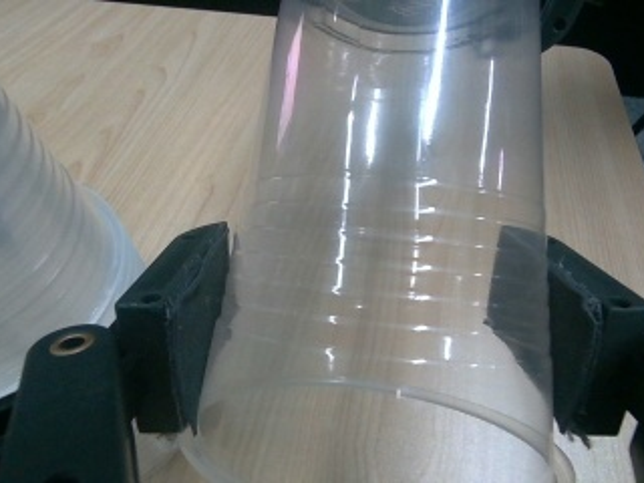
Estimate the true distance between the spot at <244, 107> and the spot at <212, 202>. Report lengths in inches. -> 3.7 inches
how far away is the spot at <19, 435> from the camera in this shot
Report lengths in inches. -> 2.0 inches
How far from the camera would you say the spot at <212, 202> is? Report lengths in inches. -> 10.0 inches
